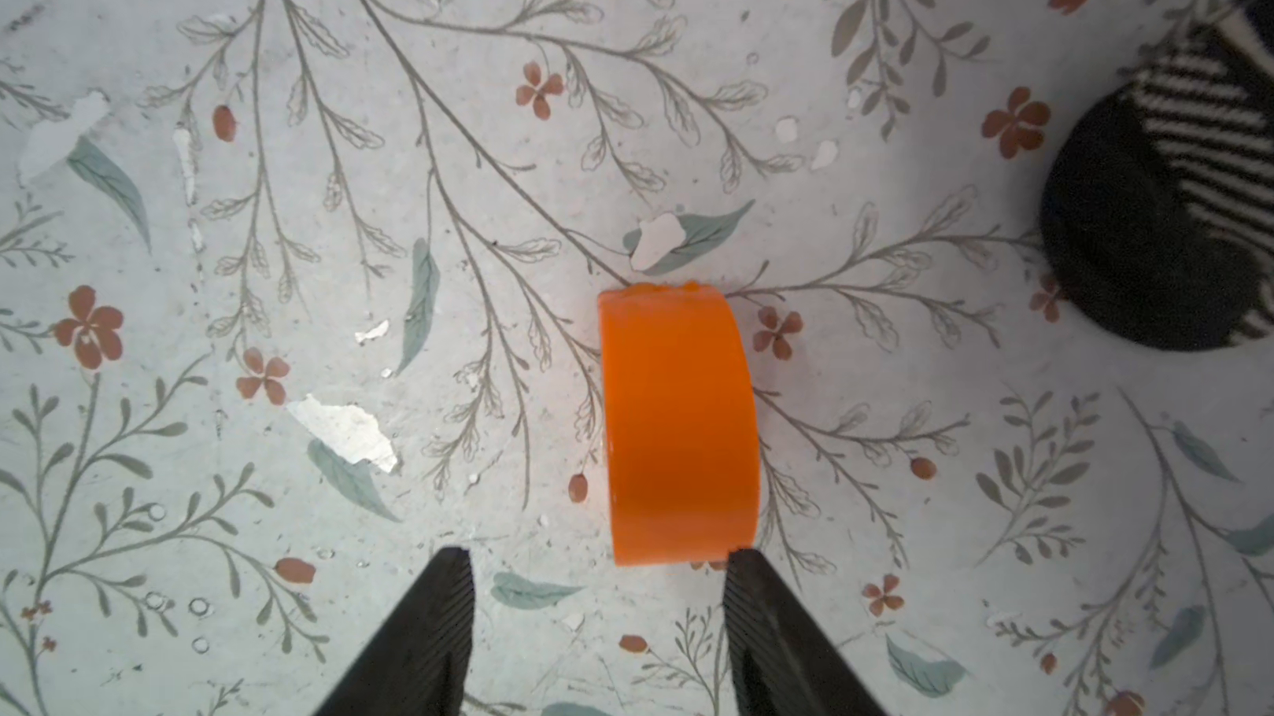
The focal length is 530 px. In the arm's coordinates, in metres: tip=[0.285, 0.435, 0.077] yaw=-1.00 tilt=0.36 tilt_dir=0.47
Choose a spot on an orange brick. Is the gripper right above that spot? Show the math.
Orange brick: pixel (678, 426)
Going straight down, the gripper lands at: (593, 448)
Gap right in the image ≈ 0.017 m
Gap up in the image ≈ 0.020 m
Image right, in the arm's axes = (cos(yaw), sin(yaw)) = (cos(-1.00), sin(-1.00)) = (0.540, -0.841)
Image up, in the arm's axes = (-sin(yaw), cos(yaw)) = (0.841, 0.540)
Move = gap right × image right + gap up × image up = 0.017 × (0.540, -0.841) + 0.020 × (0.841, 0.540) = (0.026, -0.003) m
Goal = tip + move = (0.285, 0.435) + (0.026, -0.003) = (0.311, 0.432) m
Length of the move = √(0.026² + (-0.003)²) = 0.026 m
Lined up (within 0.02 m)? 0.026 ≥ 0.02, so no
